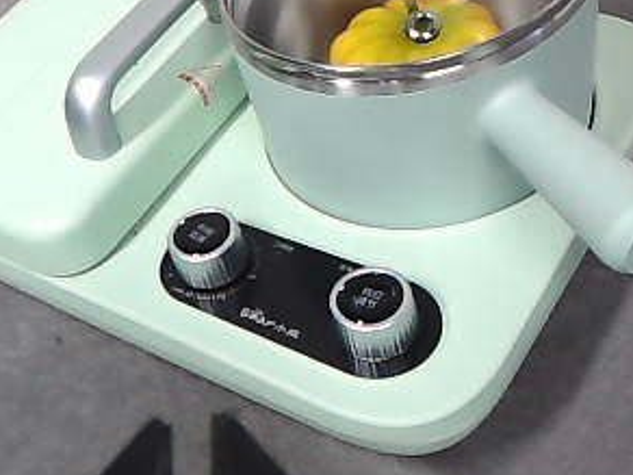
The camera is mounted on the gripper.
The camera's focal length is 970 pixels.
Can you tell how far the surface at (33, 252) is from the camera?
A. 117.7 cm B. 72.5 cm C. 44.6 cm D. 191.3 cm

C

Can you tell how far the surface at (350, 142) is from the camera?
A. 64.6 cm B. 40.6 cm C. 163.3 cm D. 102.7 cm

B

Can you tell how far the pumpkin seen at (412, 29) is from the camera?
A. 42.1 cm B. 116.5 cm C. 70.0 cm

A

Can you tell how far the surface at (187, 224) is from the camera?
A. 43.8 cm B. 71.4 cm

A

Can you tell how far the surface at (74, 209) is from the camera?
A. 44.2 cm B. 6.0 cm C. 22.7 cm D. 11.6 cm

A

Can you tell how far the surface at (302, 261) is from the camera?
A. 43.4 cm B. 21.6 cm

A

